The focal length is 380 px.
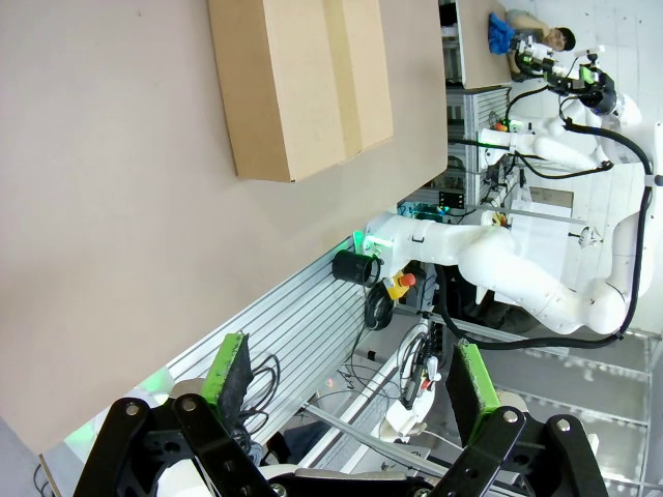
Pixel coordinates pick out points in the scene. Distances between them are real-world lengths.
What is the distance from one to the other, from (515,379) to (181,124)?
3.551 meters

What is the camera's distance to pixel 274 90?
1.273 feet

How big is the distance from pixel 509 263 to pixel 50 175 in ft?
2.857

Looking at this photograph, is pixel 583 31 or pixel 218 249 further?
pixel 583 31

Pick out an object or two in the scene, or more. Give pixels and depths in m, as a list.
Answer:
- box (300, 84): 0.413 m

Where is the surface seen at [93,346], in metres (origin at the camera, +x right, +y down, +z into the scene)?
(-0.277, 0.107, 0.368)

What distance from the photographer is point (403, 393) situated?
125.5 centimetres

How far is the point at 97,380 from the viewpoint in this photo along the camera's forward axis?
374 mm

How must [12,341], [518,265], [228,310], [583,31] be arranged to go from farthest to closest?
1. [583,31]
2. [518,265]
3. [228,310]
4. [12,341]

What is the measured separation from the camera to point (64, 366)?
0.339 metres

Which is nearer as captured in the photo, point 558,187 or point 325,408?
point 325,408

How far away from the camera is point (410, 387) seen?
1284 millimetres

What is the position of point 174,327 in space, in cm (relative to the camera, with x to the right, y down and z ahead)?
(-20.6, 9.6, 45.8)

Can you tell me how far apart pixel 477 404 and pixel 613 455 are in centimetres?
334.4

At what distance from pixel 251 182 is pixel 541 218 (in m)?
1.893

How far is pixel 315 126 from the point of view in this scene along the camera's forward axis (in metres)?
0.448

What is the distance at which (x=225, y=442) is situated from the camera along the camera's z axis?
8.0 centimetres

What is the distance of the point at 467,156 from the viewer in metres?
1.876
